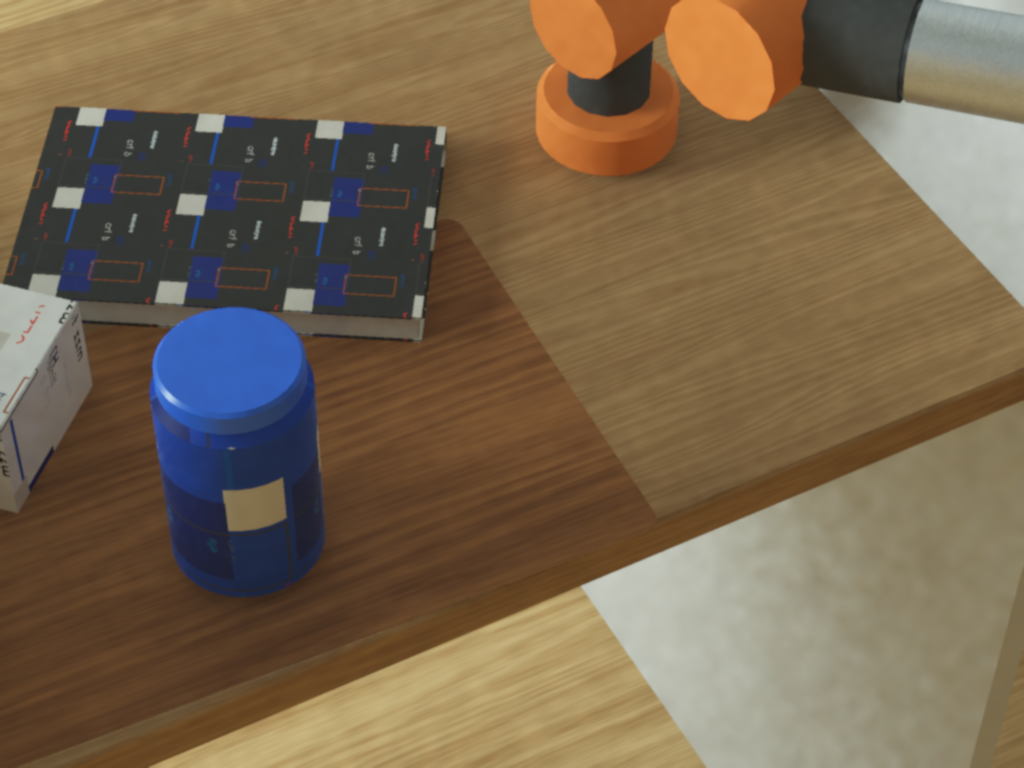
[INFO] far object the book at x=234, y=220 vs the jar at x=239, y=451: The book
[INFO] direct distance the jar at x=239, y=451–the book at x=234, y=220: 28 cm
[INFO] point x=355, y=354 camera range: 136 cm
